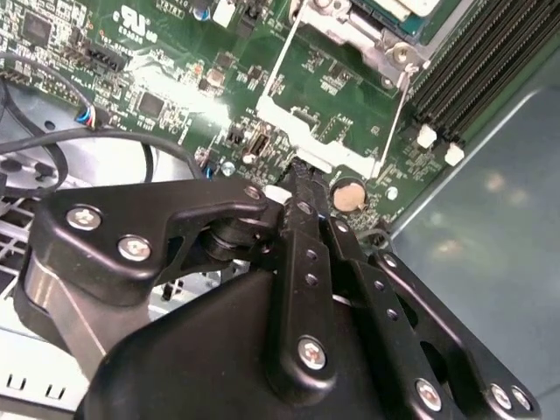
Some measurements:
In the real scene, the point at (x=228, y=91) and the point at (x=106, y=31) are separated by 6.2cm, point to point.
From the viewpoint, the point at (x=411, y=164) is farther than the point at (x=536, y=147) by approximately 4.4cm.
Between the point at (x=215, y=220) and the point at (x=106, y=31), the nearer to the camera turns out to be the point at (x=215, y=220).
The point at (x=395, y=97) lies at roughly 18.2cm from the camera.
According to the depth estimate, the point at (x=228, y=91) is 17.8cm from the camera.
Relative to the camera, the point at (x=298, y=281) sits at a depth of 8.1cm.
